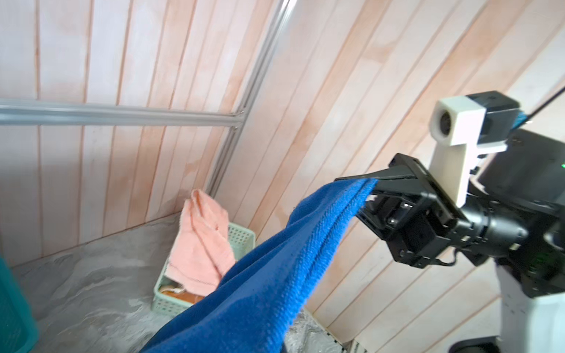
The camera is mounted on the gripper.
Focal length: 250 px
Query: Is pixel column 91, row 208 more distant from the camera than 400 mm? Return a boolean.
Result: true
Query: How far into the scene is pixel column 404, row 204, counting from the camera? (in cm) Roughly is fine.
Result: 25 cm
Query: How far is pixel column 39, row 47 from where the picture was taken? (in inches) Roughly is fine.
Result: 15 in
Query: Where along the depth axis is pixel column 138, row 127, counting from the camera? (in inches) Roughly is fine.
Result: 24 in
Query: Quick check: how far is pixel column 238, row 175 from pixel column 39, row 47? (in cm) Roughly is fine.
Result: 65 cm
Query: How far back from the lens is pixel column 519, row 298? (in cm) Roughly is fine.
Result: 32 cm
